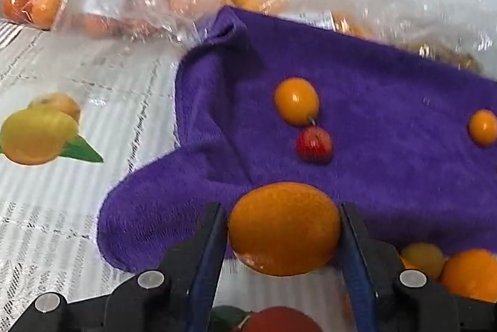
Q: How far does the camera sit from the purple towel at column 396, row 110? A rough figure will do.
A: 31 cm.
Q: Depth-wise, which is further back, the red fruit at column 313, row 144 or the small orange at column 482, row 126?
A: The small orange.
Q: Estimate, in the real 3D scene, the distance from the red fruit at column 313, row 144 to the small orange at column 482, row 126. A rough figure will do.
A: 19 cm.
